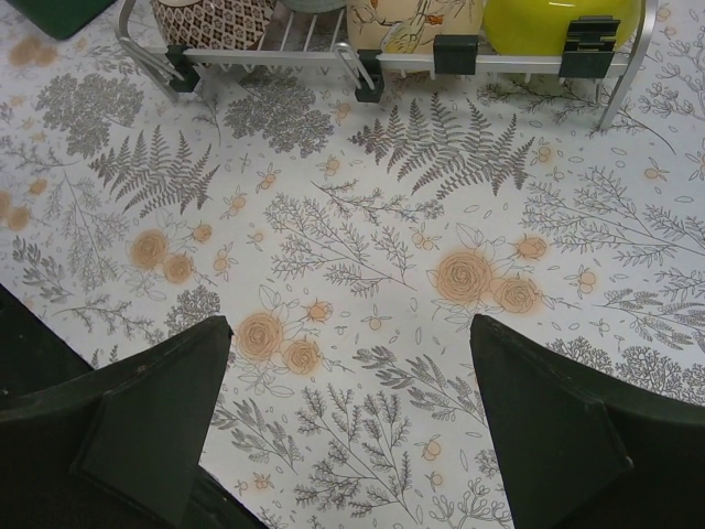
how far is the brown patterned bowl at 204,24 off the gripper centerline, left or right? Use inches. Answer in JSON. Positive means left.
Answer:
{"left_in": 5.1}
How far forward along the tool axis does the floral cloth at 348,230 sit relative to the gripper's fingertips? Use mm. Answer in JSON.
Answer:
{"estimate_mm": 180}
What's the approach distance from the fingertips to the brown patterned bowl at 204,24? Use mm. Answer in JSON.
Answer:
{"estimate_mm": 321}
